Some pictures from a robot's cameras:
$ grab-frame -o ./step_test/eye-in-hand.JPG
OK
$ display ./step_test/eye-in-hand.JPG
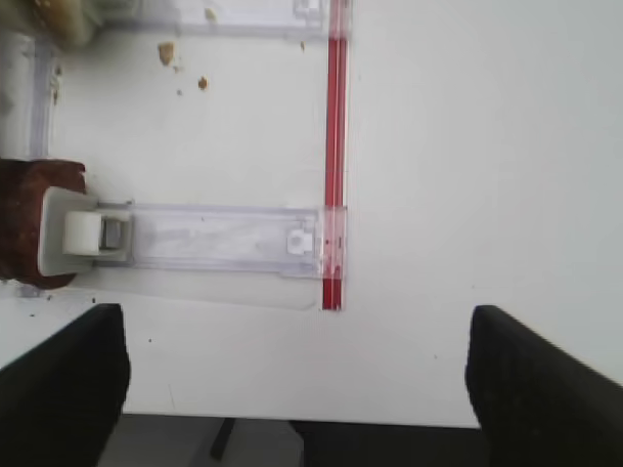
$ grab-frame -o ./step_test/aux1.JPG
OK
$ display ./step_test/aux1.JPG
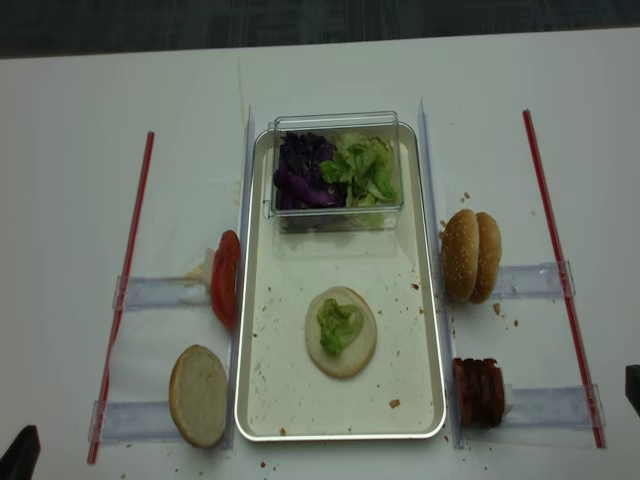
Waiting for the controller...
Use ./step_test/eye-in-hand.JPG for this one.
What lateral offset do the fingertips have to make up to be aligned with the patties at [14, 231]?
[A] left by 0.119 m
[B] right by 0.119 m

A

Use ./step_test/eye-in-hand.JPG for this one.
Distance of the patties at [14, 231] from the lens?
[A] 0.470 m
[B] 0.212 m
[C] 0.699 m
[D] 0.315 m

B

